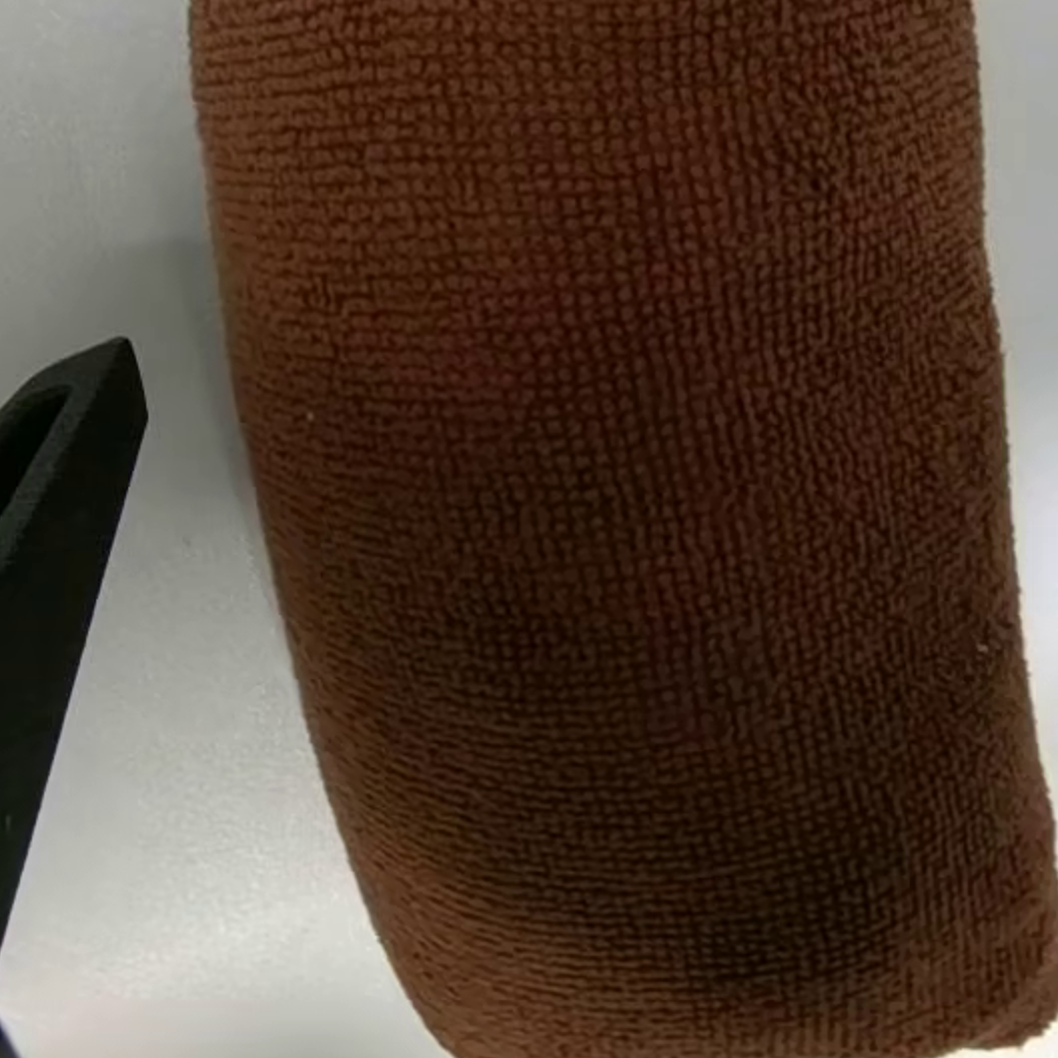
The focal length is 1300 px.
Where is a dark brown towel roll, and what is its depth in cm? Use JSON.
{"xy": [588, 71], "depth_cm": 9.5}
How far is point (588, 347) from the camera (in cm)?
10.1
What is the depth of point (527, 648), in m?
0.11
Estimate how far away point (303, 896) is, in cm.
17.4
